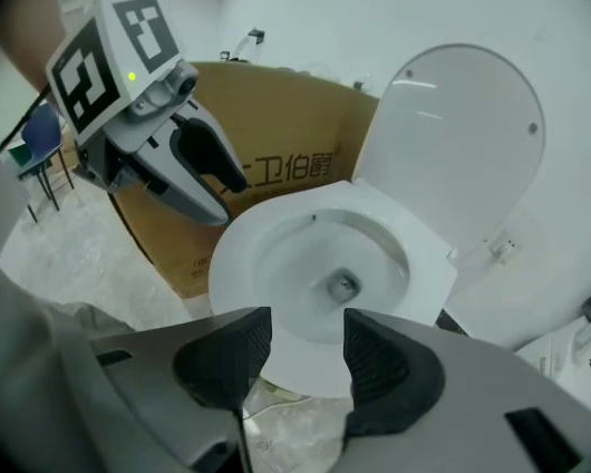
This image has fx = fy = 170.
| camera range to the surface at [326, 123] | 39.3 centimetres |
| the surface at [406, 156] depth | 31.3 centimetres |
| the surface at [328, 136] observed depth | 42.7 centimetres |
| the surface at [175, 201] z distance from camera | 12.2 centimetres |
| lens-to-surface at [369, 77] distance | 44.1 centimetres |
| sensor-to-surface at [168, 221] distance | 35.2 centimetres |
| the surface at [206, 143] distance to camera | 16.4 centimetres |
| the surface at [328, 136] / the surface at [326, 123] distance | 4.2 centimetres |
